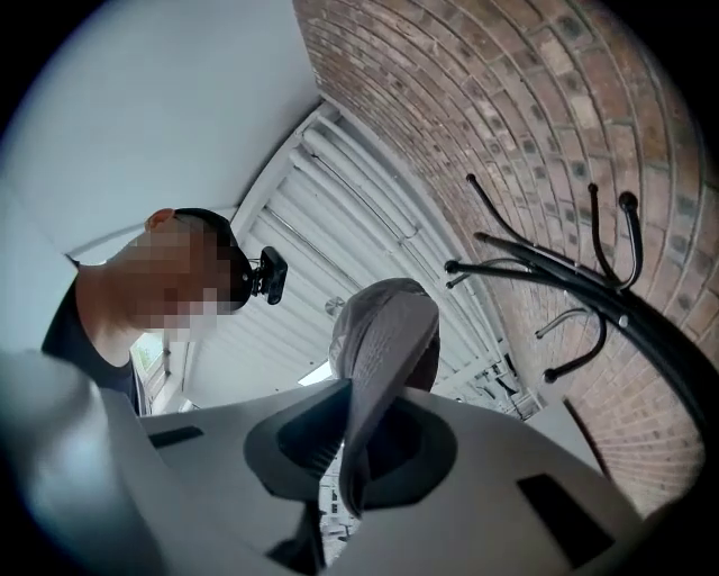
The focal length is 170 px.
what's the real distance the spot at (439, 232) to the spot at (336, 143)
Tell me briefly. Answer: Around 0.99 m.
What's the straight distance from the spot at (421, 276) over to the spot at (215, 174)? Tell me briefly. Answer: Approximately 1.74 m.
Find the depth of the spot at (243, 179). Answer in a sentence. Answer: That's 1.06 m.
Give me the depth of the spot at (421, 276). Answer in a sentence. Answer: The camera is 1.38 m from the spot at (421, 276).
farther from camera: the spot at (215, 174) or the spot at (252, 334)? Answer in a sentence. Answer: The farther one is the spot at (252, 334).
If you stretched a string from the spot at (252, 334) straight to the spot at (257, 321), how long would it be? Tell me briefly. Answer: Close to 0.30 m.
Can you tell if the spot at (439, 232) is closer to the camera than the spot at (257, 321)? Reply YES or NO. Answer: YES
